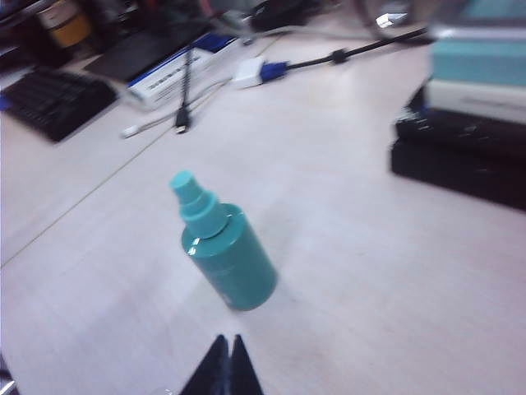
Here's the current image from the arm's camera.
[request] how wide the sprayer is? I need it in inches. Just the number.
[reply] 1.7
